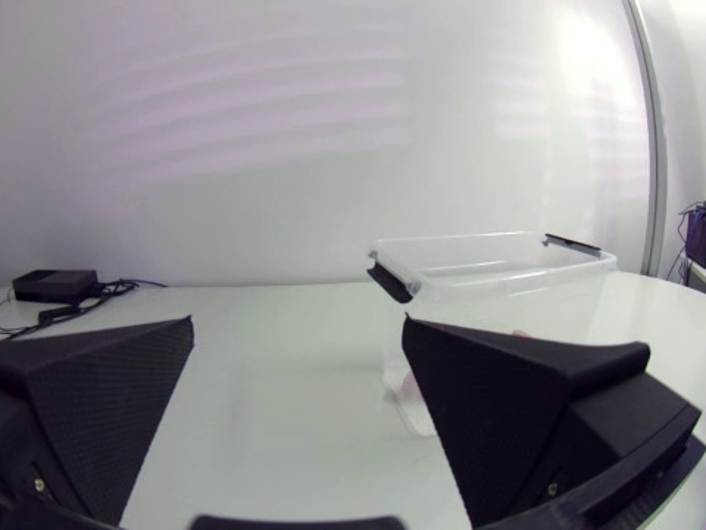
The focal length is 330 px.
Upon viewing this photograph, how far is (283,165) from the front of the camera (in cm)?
73.7

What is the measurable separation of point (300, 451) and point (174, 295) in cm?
54.8

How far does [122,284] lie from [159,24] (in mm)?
694

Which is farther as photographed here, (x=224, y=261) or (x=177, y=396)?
(x=224, y=261)

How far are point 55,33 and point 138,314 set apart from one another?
0.890 meters

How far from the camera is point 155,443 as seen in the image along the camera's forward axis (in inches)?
10.55

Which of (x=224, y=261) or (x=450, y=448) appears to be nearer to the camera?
(x=450, y=448)

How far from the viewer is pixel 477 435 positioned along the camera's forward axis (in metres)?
0.069

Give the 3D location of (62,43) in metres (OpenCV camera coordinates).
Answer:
(-0.798, -0.630, 0.509)

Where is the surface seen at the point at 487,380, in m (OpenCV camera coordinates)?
(0.031, 0.026, 0.067)

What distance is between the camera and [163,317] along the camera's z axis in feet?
1.884

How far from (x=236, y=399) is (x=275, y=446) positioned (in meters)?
0.097

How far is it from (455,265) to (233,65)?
661 mm

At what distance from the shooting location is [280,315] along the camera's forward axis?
0.617 meters

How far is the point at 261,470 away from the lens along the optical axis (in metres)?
0.264

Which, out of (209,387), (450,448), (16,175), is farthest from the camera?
(16,175)

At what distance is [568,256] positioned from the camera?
39.3 cm

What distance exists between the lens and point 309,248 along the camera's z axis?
80.0cm

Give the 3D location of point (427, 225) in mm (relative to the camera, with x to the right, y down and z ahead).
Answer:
(192, -97, 839)

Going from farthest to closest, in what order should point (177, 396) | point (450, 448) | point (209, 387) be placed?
1. point (209, 387)
2. point (177, 396)
3. point (450, 448)

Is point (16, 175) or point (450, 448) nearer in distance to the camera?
point (450, 448)

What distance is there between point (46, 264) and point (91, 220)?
9.70 inches

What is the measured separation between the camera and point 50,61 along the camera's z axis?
0.514m
